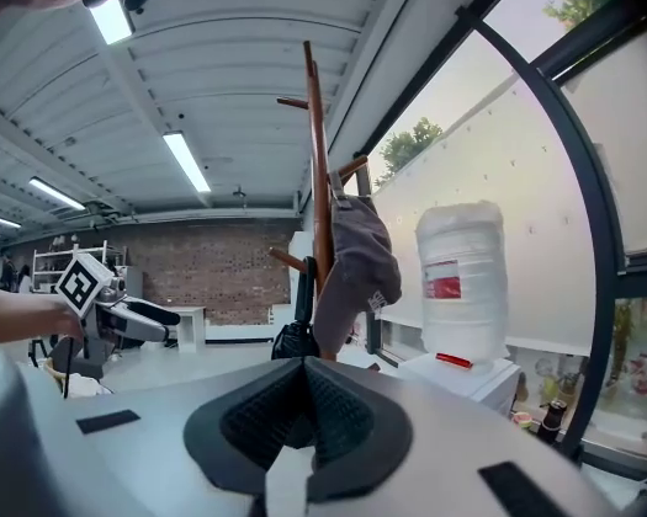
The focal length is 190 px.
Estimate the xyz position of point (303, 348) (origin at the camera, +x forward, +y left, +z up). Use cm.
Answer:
(28.0, 3.0, -14.7)

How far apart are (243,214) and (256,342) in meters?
2.53

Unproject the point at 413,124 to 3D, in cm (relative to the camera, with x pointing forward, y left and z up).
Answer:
(125.2, -72.4, 105.7)

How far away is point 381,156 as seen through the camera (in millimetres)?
1734

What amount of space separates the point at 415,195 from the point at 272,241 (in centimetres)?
288.9

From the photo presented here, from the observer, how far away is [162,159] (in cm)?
185.7

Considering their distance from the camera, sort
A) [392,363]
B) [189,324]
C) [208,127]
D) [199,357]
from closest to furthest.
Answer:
1. [392,363]
2. [208,127]
3. [199,357]
4. [189,324]

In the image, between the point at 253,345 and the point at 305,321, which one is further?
the point at 253,345

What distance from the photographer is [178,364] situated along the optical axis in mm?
1920

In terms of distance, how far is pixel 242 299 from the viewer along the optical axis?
3324 millimetres

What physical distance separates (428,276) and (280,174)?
114.46 inches

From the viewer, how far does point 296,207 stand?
355.2 centimetres

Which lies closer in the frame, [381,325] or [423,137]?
[423,137]

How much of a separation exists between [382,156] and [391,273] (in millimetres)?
1851

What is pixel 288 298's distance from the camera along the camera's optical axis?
357.6 cm

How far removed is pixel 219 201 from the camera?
339.3 centimetres

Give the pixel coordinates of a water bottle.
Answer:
(461, 280)

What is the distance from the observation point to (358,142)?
1858 mm
